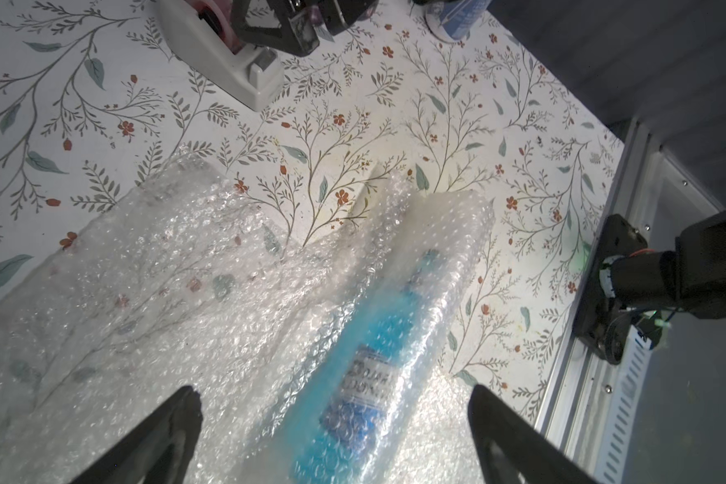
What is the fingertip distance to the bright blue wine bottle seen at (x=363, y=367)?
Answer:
0.133 meters
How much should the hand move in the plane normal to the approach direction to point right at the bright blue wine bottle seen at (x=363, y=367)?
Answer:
0.025 meters to the right and 0.093 meters down
